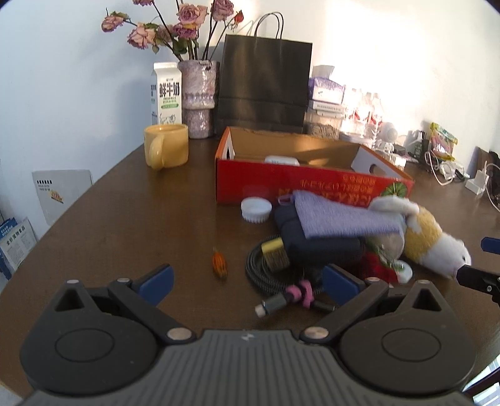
If the yellow mug were pushed sideways until it fit snugly against the white ridged lid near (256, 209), which way would it travel in the photo, left or right?
A: right B: left
A
If a slot were cut just big enough for the white ridged lid to pass through lying flat, could the yellow mug also pass through it?
A: yes B: no
B
If y counts upward from the bottom of the image, does max(y of the yellow mug, y of the white ridged lid) equal the y of the yellow mug?
A: no B: yes
B
Sweeping your eyes left to right across the picture, which one do you see second, the white ridged lid or the yellow mug?
A: the yellow mug B: the white ridged lid
B
If you wanted to hide one of these under the other, which would go underneath, the yellow mug or the white ridged lid?
A: the white ridged lid B: the yellow mug
A
